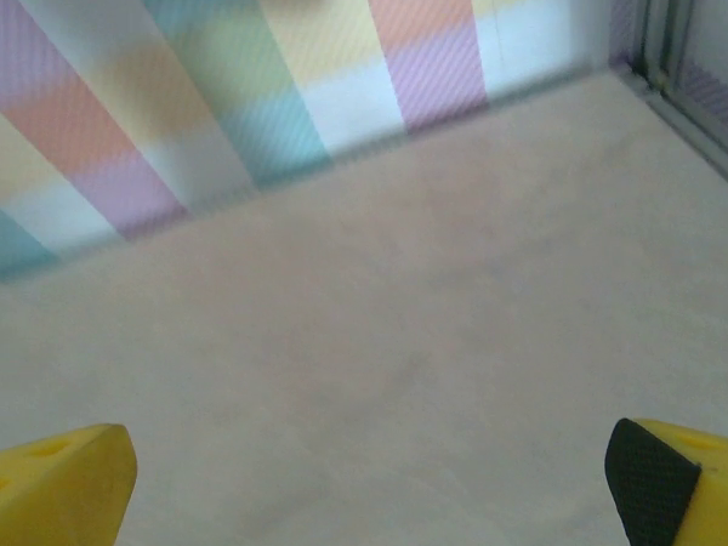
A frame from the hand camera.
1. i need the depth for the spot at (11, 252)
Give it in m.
0.550 m
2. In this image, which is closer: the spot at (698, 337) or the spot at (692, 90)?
the spot at (698, 337)
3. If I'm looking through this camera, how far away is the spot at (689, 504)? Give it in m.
0.072 m
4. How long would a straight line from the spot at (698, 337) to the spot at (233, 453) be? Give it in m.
0.297 m
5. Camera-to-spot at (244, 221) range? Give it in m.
0.478 m
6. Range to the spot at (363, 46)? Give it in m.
0.434 m
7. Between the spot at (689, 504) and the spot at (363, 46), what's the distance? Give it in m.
0.439 m
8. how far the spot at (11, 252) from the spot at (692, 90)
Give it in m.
0.732 m
